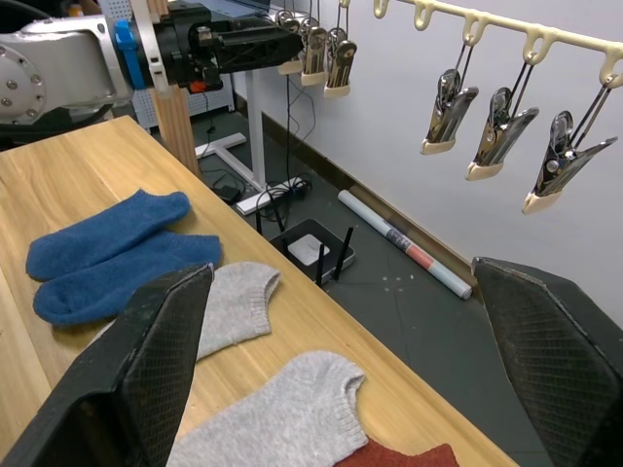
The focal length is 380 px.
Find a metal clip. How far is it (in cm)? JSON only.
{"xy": [453, 101], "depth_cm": 24.9}
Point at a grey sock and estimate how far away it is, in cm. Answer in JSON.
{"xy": [299, 422], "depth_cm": 29.5}
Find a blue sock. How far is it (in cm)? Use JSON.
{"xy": [90, 242], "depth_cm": 43.6}
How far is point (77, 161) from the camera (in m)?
0.581
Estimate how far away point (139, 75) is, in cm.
29.0
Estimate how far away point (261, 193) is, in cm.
141.6
